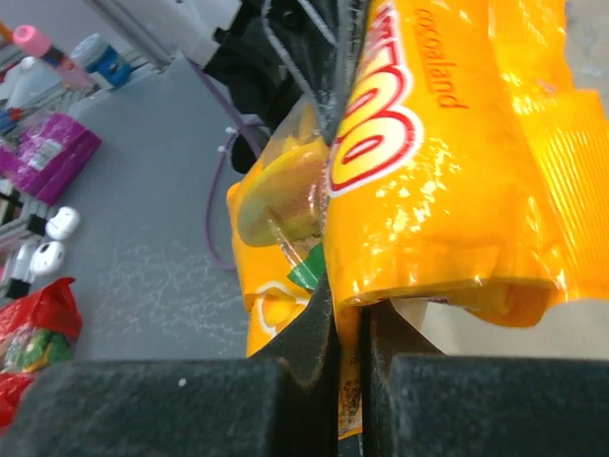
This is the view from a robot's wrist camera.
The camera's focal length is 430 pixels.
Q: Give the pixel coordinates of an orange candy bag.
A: (453, 172)
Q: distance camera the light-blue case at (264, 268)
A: light-blue case not found
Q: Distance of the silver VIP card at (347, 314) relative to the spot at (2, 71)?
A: not in the image
